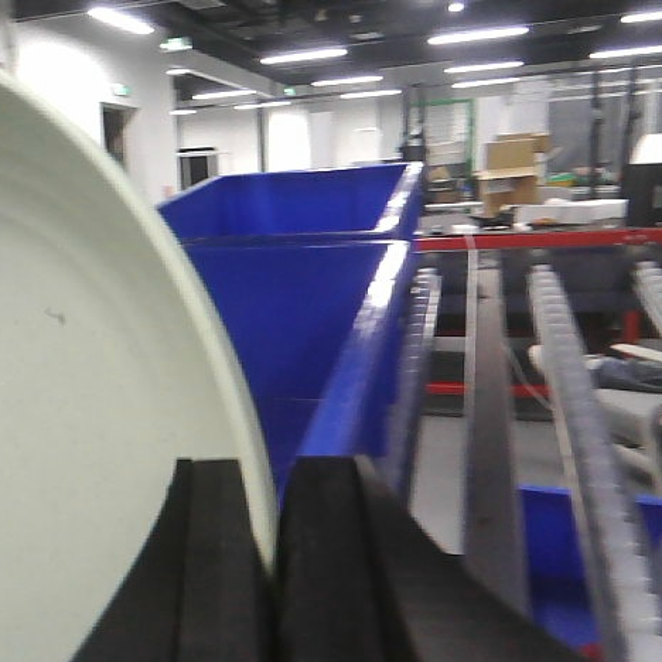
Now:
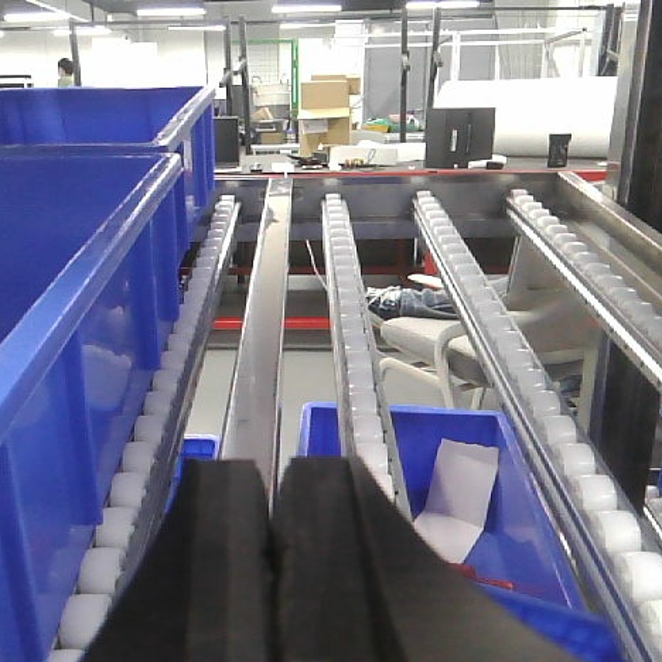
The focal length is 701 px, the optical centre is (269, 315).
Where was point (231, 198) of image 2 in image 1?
[431, 271]
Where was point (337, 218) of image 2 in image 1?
[550, 292]
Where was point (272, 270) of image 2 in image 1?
[489, 352]
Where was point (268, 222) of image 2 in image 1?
[478, 299]
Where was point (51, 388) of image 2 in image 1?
hidden
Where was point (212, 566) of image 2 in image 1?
on the gripper
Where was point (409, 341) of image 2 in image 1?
[615, 416]
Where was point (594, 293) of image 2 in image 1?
out of view
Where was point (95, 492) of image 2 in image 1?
hidden
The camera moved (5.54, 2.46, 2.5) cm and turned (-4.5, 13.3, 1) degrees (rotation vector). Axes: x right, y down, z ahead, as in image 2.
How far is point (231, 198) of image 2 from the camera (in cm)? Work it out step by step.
Match in image 1: (431, 271)
Lens distortion: small
With the camera's turn undone = (431, 271) rotated by (4.5, -13.3, -1) degrees = (265, 216)
Shift in x = 265 − 231 = 34 px
Pixels from centre = 265 − 269 = -4 px
Depth = (focal length × move right − pixels from centre × move ahead) ÷ shift = (701 × 5.54 − (-4) × 2.5) ÷ 34 = (3883.54 − (-10)) ÷ 34 = 3893.54 ÷ 34 = 114.5 cm
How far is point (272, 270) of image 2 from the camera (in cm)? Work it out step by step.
Match in image 1: (489, 352)
Lens distortion: small
With the camera's turn undone = (489, 352) rotated by (4.5, -13.3, -1) degrees = (319, 294)
Shift in x = 319 − 272 = 47 px
Pixels from centre = 319 − 269 = 50 px
Depth = (focal length × move right − pixels from centre × move ahead) ÷ shift = (701 × 5.54 − 50 × 2.5) ÷ 47 = (3883.54 − 125) ÷ 47 = 3758.54 ÷ 47 = 80.0 cm
